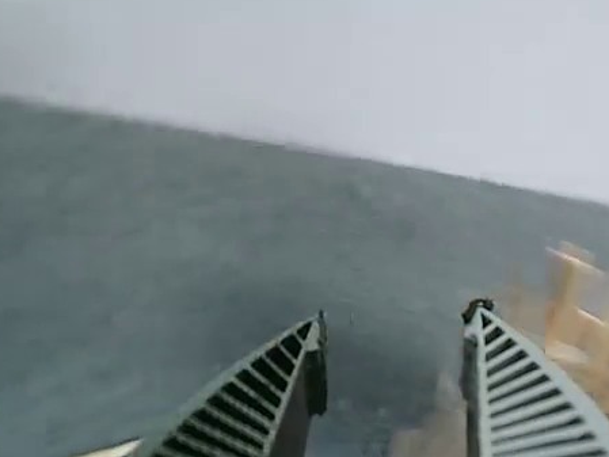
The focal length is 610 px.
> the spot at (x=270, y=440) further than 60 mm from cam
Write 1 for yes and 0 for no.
1
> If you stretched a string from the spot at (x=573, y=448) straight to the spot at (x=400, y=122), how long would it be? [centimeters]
42.6 cm
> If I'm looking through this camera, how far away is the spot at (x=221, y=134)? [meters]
0.494 m
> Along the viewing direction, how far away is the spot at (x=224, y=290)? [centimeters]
40.3 cm
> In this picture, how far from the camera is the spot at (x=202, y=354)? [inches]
14.5 in
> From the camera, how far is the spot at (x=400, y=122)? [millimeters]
492 mm
